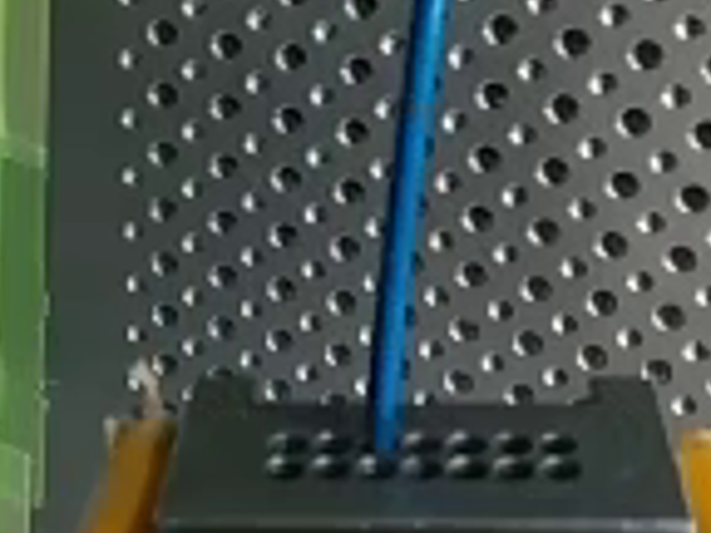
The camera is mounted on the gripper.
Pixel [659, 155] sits 41.7 cm from the camera.
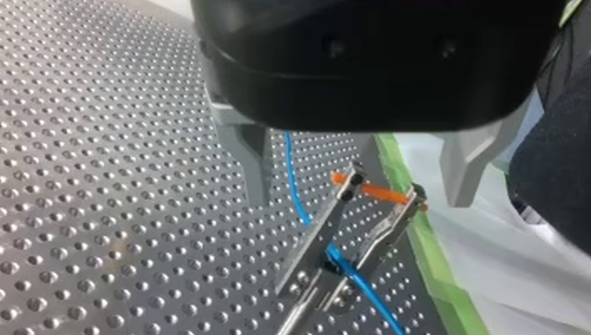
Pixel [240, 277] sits 35.6 cm from the camera.
